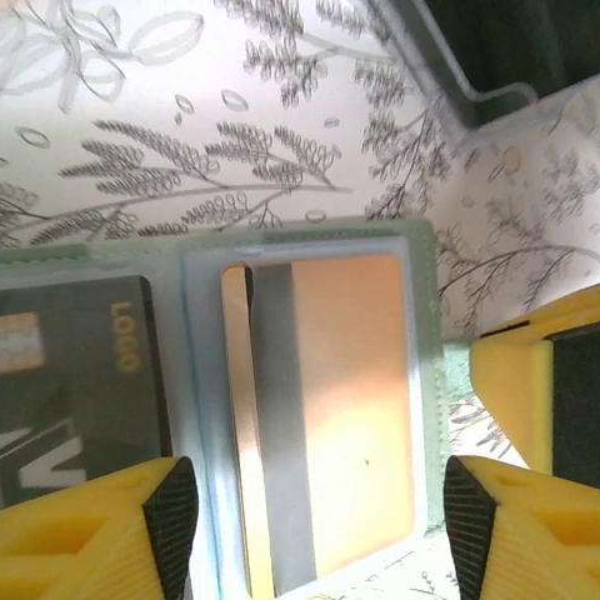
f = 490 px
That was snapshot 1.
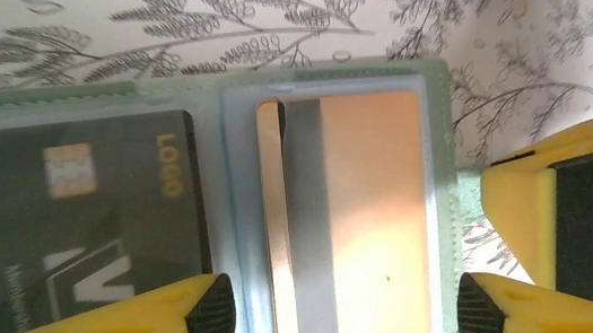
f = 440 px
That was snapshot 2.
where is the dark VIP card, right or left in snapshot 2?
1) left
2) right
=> 1
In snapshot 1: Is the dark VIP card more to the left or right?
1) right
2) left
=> 2
